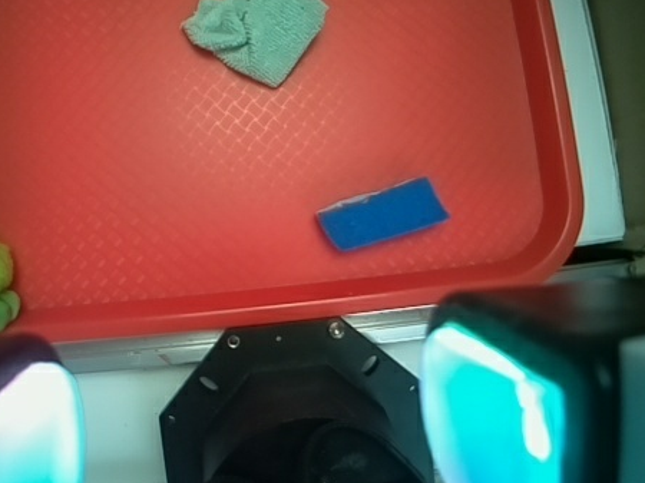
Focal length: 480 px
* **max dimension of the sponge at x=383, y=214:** 3 inches.
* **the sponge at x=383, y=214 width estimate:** 1 inch.
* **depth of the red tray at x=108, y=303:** 11 inches.
